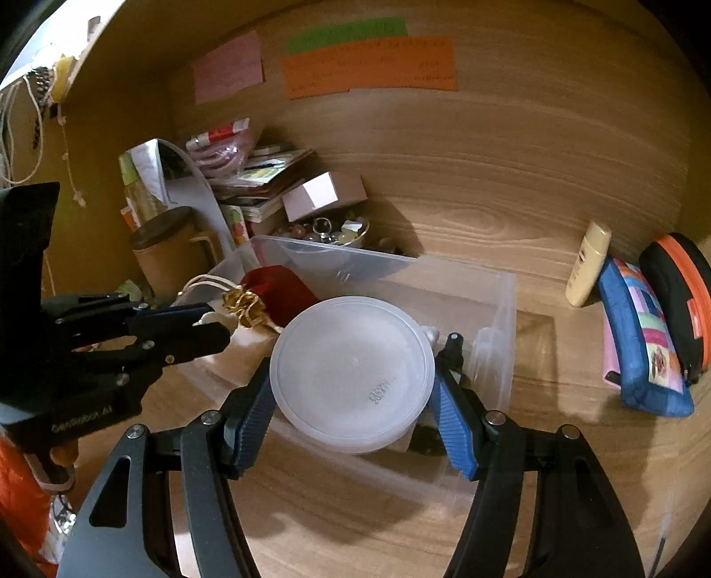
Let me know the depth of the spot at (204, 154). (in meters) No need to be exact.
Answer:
0.27 metres
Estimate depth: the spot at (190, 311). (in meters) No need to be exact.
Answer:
0.15 metres
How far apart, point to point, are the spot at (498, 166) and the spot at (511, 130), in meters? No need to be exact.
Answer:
0.04 metres
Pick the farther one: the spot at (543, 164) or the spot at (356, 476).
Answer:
the spot at (543, 164)
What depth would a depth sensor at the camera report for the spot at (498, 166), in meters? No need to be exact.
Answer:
0.24 metres
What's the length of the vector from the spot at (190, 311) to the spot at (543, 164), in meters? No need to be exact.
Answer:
0.34 metres
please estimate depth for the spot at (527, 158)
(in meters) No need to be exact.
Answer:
0.22 metres
